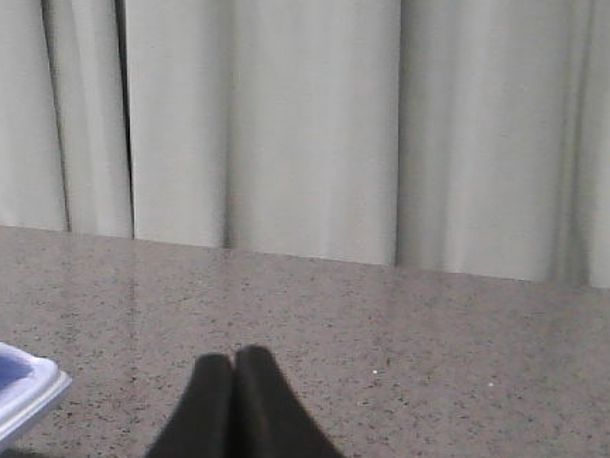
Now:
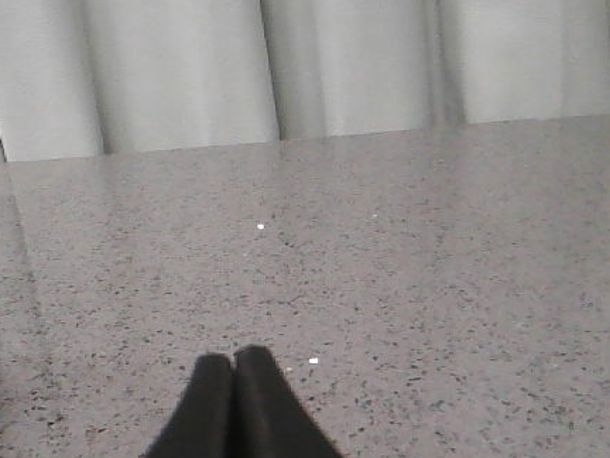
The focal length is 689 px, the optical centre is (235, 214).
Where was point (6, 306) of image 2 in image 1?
[134, 412]
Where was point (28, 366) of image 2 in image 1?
out of view
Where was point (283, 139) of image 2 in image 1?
[398, 265]
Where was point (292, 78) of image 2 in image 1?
[417, 209]
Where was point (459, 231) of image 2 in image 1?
[577, 423]
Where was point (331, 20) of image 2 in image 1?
[465, 164]
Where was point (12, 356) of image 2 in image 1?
out of view
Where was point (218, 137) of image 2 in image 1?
[335, 252]
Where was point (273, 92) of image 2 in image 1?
[396, 219]
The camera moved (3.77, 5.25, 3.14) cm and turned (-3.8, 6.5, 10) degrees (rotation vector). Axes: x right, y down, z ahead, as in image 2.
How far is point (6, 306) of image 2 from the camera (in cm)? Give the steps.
Same point in image 1: (134, 412)
Lens distortion: small
Corrected for the turn = (134, 412) rotated by (3.8, -6.5, -10) degrees = (88, 388)
Shift in x = 88 - 6 = 82 px
Pixels from centre = 88 - 235 = -147 px
Depth = (focal length · move right - pixels from centre · move ahead) / shift = (689 · 3.77 - (-147) · 3.14) / 82 = (2597.53 - (-461.58)) / 82 = 3059.11 / 82 = 37.3 cm
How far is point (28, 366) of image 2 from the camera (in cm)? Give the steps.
Same point in image 1: out of view, so can't triangulate
Estimated depth ≈ 31.7 cm
